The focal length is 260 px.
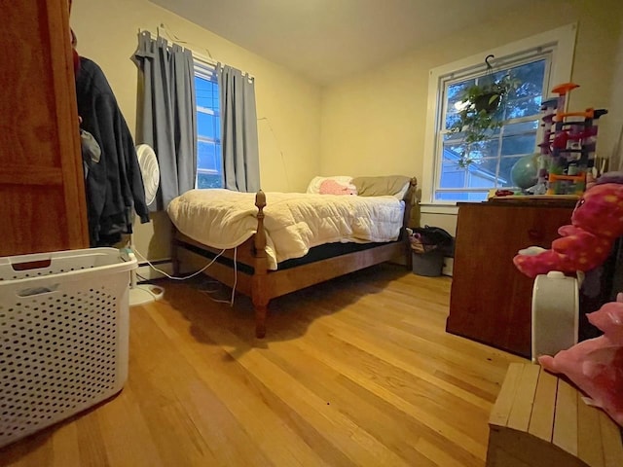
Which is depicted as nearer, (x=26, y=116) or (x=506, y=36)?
(x=26, y=116)

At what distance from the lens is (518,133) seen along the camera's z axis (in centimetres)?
219

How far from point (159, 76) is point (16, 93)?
4.82 ft

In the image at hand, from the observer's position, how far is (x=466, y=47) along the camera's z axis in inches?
91.8

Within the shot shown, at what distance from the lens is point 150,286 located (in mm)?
2043

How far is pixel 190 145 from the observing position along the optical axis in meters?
2.27

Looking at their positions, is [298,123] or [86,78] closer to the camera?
[86,78]

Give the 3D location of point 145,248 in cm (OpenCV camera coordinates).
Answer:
(-137, 12, 218)

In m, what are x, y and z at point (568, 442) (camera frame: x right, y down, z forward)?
(0.47, 0.39, 0.49)

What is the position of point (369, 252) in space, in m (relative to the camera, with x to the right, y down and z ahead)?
(0.46, 0.15, 2.08)

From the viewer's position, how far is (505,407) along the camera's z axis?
0.57 meters

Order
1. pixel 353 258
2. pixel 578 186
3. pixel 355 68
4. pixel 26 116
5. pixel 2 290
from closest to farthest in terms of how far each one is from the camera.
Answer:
pixel 2 290, pixel 26 116, pixel 578 186, pixel 353 258, pixel 355 68

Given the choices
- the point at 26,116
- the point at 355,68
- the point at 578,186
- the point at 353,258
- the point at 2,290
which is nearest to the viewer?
the point at 2,290

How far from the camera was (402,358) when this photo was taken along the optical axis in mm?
1204

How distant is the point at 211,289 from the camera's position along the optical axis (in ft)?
6.74

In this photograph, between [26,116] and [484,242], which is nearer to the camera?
[26,116]

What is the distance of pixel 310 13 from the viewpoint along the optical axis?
212 cm

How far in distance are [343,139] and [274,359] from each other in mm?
2828

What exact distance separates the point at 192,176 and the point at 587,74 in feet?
9.99

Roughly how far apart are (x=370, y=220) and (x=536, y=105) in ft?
5.37

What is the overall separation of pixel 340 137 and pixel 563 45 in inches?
81.1

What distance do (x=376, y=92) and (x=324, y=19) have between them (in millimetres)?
992

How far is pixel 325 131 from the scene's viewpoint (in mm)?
3514
